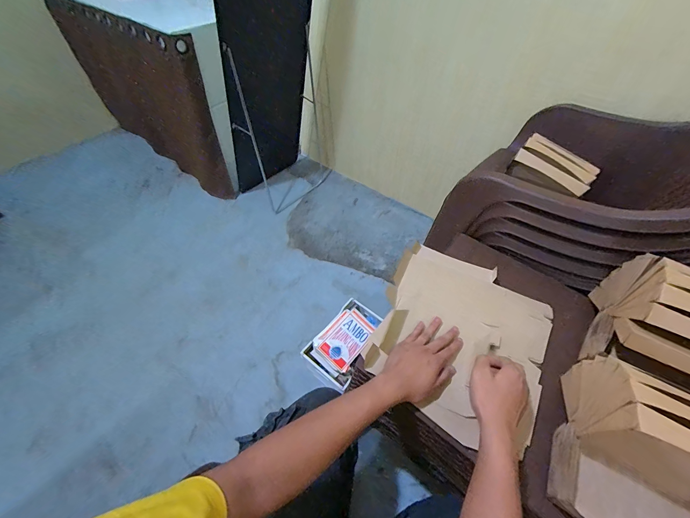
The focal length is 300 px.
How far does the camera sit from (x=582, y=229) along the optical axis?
0.642 meters

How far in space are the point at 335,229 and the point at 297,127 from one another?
0.653 meters

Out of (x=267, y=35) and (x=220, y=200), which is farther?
(x=220, y=200)

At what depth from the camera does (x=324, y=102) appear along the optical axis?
1.611 m

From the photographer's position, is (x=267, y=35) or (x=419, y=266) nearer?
(x=419, y=266)

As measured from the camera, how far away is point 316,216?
1669mm

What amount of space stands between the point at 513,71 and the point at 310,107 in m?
0.960

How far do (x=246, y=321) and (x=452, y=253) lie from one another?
941 millimetres

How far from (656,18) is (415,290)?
3.257 ft

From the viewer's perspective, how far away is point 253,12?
1.173 meters

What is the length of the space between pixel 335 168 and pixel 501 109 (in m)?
0.991

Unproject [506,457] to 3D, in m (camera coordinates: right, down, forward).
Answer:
(0.200, 0.246, 0.377)

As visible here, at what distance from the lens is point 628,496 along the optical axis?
1.406 feet

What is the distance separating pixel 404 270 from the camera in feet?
2.235

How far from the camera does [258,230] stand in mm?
1588

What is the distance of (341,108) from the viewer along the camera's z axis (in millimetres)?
1619

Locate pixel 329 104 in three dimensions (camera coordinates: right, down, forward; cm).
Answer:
(-8.5, -82.4, 162.2)

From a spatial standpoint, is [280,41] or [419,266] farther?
[280,41]

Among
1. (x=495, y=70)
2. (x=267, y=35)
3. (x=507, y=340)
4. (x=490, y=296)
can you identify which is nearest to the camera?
(x=507, y=340)

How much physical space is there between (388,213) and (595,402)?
1.299 meters

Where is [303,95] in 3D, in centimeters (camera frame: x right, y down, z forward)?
(-20.9, -83.3, 154.8)

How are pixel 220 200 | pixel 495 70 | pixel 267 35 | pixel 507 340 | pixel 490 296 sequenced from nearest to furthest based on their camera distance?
pixel 507 340 < pixel 490 296 < pixel 495 70 < pixel 267 35 < pixel 220 200

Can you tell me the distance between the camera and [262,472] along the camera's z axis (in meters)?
0.364
